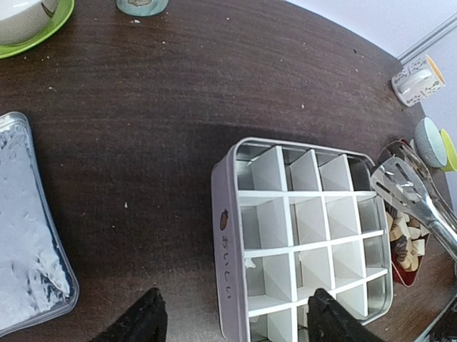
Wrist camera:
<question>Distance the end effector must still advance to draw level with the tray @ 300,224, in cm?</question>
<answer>13.4</answer>
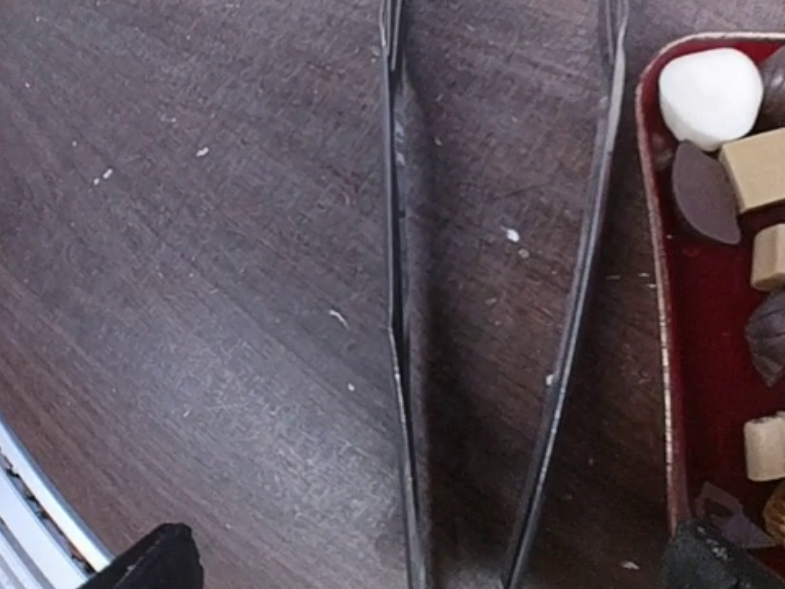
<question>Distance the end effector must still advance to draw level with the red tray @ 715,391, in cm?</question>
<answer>5.4</answer>
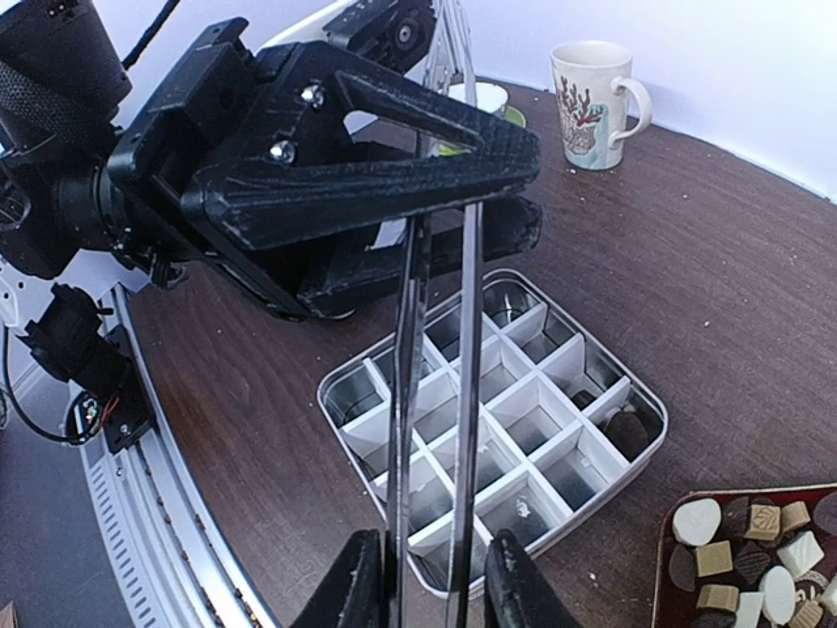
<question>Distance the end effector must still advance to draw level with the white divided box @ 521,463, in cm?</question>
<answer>13.3</answer>
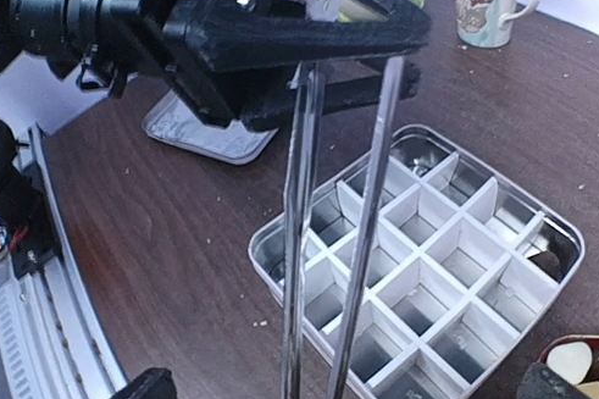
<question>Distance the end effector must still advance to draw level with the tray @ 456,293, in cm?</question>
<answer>14.2</answer>
